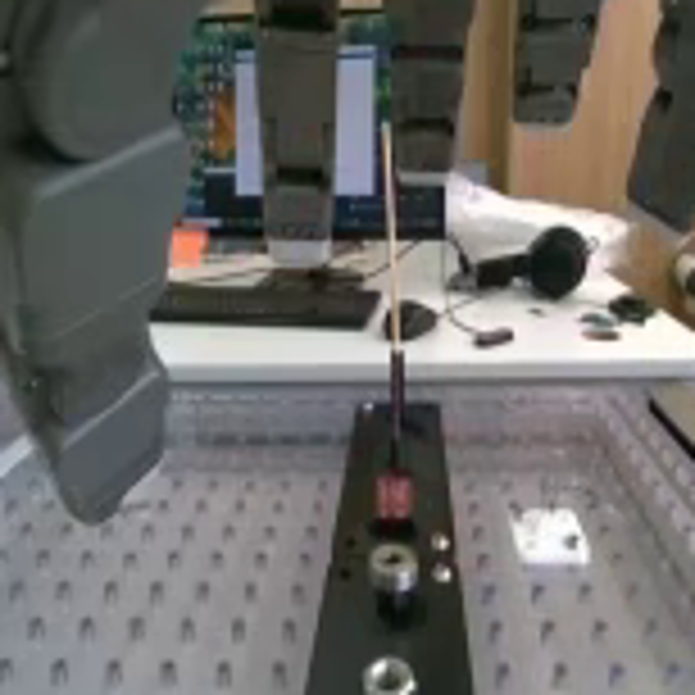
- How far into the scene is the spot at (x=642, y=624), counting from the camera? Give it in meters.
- around 0.286m
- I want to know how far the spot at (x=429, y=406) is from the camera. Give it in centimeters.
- around 50.7cm
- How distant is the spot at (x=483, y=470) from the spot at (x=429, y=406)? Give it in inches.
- around 3.6in
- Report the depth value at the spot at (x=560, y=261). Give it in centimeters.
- around 109.7cm
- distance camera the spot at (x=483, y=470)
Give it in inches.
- around 16.6in
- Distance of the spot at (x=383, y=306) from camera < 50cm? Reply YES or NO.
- NO
